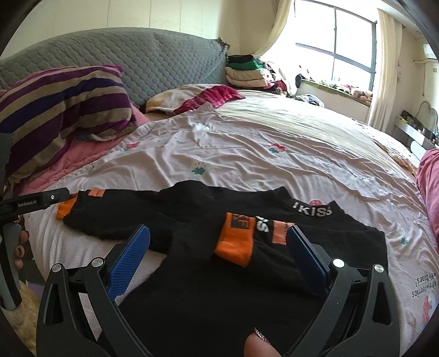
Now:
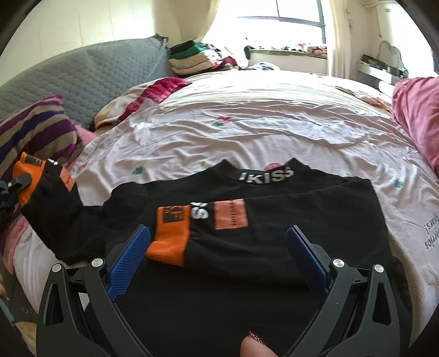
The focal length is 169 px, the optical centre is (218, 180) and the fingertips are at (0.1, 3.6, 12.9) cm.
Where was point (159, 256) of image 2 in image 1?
[228, 255]
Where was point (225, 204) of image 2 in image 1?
[281, 224]
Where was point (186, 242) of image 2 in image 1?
[252, 248]
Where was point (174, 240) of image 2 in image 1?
[240, 243]
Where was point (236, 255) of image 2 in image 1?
[288, 265]
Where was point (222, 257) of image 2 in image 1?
[278, 264]
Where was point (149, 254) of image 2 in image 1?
[218, 251]
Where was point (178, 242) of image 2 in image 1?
[245, 246]
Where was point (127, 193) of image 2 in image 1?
[194, 190]
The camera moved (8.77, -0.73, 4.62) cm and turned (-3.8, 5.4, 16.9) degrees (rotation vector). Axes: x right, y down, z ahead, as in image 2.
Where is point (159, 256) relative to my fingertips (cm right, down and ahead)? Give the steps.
Match in image 1: (228, 255)
Lens distortion: too large to triangulate
Estimated depth ≈ 17.3 cm
Right of the camera ≈ -6.8 cm
Down from the camera ≈ 8.9 cm
Offset = (right, down, depth) − fingertips = (-6.8, 8.9, 17.3) − (0.1, 3.6, 12.9) = (-6.9, 5.3, 4.4) cm
Between the fingers? no
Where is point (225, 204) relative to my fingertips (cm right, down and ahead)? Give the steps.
Match in image 1: (281, 224)
Lens distortion: too large to triangulate
Estimated depth ≈ 23.6 cm
Right of the camera ≈ 1.0 cm
Down from the camera ≈ 3.5 cm
Offset = (right, down, depth) − fingertips = (1.0, 3.5, 23.6) − (0.1, 3.6, 12.9) = (0.9, -0.1, 10.7) cm
Between the fingers? no
